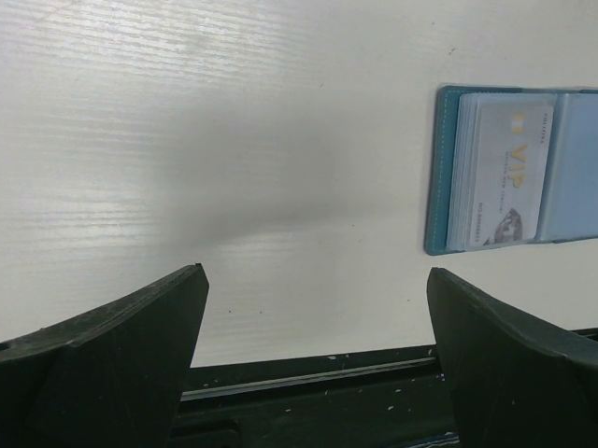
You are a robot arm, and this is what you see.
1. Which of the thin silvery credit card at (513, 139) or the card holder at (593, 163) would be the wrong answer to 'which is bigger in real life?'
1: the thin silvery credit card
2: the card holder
1
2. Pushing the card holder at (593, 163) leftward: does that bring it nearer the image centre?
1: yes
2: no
1
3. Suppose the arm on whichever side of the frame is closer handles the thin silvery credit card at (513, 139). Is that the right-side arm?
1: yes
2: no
1
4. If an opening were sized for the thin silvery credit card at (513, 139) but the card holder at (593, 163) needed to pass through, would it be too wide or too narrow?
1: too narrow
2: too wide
1
